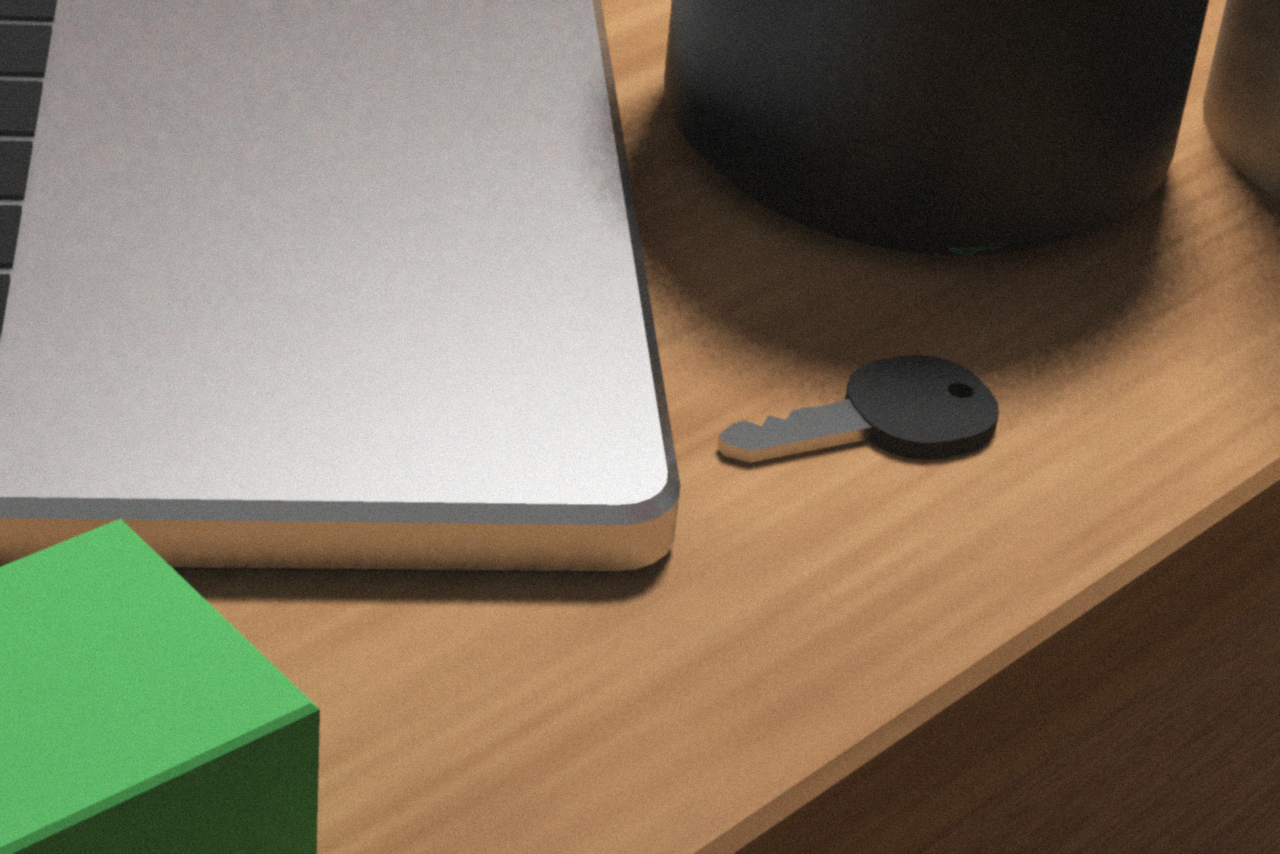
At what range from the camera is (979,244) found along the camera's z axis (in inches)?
17.75

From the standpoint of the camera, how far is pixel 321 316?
408 millimetres

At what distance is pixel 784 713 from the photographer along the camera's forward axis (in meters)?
0.364

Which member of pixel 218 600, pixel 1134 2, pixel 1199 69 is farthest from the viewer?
pixel 1199 69

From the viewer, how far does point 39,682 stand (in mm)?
317

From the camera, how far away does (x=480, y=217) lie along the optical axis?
1.422 ft

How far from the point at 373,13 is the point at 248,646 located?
187mm

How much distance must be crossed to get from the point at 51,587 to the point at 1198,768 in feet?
3.885

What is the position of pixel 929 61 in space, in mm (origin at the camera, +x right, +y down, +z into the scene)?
(45, -56, 431)

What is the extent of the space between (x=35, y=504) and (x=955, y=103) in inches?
6.19

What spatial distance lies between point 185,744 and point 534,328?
0.117 m

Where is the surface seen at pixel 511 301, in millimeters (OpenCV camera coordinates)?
(-19, -19, 415)

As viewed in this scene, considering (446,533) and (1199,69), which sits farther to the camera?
(1199,69)

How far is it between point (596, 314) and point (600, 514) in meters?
0.047

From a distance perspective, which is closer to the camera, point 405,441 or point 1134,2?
point 405,441

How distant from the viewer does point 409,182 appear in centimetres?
44.0

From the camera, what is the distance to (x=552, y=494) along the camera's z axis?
378 mm

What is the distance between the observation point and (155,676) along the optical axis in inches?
12.56

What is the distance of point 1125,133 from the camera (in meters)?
0.450

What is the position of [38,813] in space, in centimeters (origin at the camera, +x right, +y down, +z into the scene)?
(-6.5, 4.1, 30.0)

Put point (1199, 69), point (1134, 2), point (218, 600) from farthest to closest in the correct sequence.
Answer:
1. point (1199, 69)
2. point (1134, 2)
3. point (218, 600)

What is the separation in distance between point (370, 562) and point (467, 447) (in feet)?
0.070
